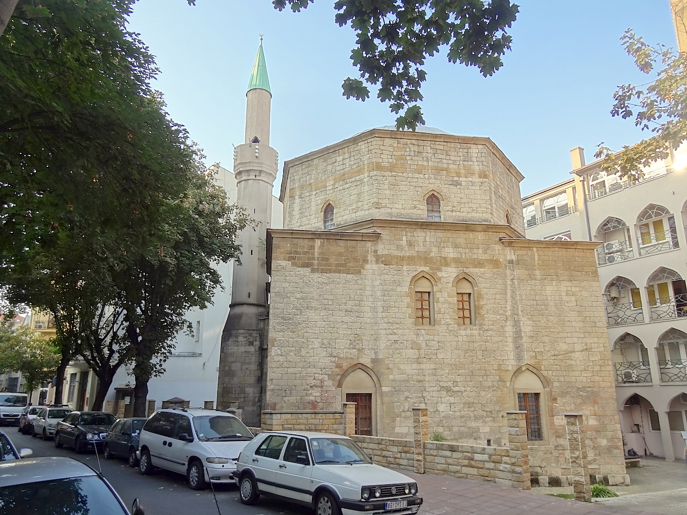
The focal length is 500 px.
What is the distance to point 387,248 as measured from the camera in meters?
16.7

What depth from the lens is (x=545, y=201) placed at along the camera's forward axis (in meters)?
31.0

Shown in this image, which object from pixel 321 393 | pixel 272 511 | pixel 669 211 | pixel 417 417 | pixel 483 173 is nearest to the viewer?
pixel 272 511

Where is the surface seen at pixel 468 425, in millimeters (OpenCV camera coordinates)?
(3877, 5189, 15336)

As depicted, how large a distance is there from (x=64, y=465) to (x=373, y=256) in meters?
12.9

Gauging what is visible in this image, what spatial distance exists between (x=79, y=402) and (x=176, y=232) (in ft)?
76.8

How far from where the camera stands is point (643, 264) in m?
24.0

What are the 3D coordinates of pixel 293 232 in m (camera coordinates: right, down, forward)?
(-1.66, -0.84, 16.38)

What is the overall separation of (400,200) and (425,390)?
6.49 meters

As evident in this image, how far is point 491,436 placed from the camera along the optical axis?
50.4ft

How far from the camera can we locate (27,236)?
1010 cm

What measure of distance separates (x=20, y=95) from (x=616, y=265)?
26.2 m

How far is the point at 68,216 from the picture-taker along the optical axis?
10.4 metres

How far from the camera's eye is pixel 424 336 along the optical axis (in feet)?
52.5

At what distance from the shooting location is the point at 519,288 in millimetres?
16922

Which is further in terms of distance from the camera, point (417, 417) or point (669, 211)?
point (669, 211)

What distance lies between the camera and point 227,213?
64.5 feet

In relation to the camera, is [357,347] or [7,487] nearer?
[7,487]

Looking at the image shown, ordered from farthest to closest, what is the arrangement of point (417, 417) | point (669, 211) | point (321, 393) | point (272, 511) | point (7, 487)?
1. point (669, 211)
2. point (321, 393)
3. point (417, 417)
4. point (272, 511)
5. point (7, 487)

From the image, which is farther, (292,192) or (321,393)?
(292,192)

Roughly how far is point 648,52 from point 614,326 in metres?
18.9

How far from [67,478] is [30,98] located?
4.94m

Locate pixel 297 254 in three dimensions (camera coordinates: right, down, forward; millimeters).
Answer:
(-1509, -115, 16297)
